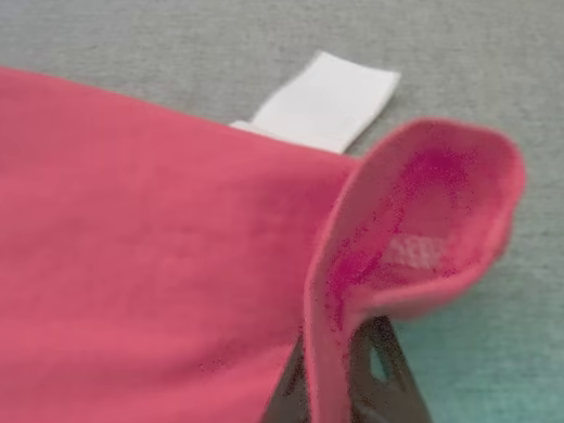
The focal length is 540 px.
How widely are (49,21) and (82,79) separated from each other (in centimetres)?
3.5

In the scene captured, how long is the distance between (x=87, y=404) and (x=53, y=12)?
13.2 centimetres

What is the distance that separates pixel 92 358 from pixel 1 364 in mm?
16

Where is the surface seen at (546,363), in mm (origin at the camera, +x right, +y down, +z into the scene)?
(49, 28, 93)

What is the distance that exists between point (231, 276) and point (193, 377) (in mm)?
20

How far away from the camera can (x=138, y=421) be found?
8.8 centimetres

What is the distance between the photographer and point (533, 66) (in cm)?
14.7

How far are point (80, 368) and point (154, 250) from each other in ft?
0.09

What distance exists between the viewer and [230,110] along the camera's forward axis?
140mm

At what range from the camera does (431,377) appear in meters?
0.09

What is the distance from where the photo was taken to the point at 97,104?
0.422 feet

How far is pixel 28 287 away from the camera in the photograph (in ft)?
0.34

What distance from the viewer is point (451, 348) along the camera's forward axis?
96 millimetres

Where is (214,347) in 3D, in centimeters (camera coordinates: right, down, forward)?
(-1.2, 2.4, 9.5)

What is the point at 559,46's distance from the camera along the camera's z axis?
154mm

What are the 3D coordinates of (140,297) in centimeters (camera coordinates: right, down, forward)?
(-2.6, 1.6, 10.2)

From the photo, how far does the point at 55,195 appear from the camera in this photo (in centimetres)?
11.8

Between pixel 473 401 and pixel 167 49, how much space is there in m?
0.12

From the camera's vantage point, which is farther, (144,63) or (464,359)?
(144,63)
